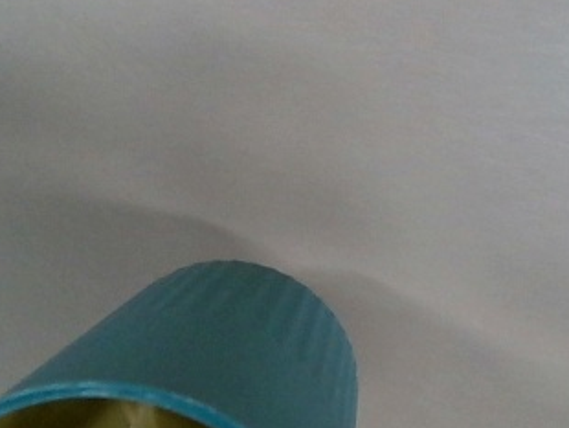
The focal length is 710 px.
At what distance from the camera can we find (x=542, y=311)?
24.7 centimetres

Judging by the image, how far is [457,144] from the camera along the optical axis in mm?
242

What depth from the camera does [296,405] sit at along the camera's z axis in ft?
0.463

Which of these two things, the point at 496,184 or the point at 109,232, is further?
the point at 109,232

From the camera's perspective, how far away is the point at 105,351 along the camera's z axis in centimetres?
13.9

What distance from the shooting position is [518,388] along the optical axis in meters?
0.254

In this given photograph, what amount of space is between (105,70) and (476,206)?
0.446 feet

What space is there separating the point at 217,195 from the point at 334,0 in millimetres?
78

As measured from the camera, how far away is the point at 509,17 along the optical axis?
0.231 metres

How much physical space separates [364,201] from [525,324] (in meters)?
0.074

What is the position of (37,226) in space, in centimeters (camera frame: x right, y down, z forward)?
(-8.7, 0.5, 26.8)

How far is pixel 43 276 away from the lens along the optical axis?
0.889 feet

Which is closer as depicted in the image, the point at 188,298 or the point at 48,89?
the point at 188,298

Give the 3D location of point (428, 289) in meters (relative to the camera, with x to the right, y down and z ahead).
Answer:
(0.052, 0.027, 0.253)

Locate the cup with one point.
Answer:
[189,423]

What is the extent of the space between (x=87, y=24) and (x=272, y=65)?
0.064 m

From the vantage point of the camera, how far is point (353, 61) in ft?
0.792
